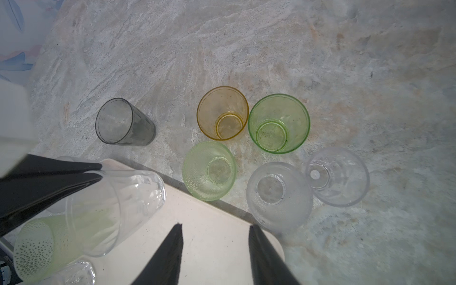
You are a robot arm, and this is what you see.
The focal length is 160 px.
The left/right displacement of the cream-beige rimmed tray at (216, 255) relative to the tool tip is 2 mm right.
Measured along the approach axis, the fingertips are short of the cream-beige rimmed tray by 93 mm.
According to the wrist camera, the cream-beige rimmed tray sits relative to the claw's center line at 186 mm down.
